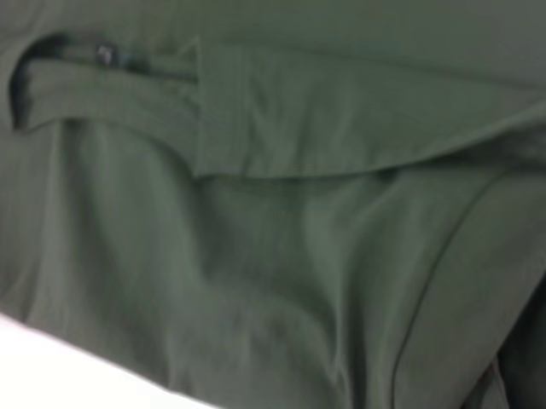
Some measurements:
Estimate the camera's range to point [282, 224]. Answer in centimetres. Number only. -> 25.6
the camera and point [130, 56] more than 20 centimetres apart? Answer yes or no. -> yes
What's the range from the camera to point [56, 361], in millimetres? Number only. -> 291
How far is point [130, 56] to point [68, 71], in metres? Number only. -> 0.044
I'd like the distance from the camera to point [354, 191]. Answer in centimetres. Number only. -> 24.5
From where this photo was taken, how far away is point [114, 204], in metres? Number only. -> 0.298
